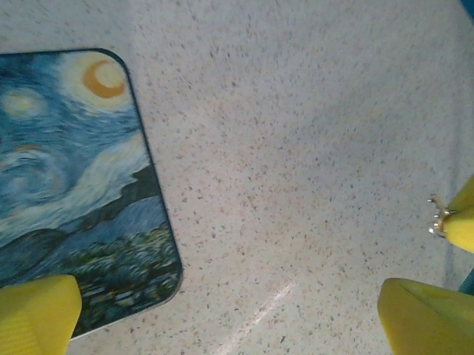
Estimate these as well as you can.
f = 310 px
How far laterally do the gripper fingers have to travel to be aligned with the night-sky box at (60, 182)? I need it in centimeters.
Close to 7.4 cm left.
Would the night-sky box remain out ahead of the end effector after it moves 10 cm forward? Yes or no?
no
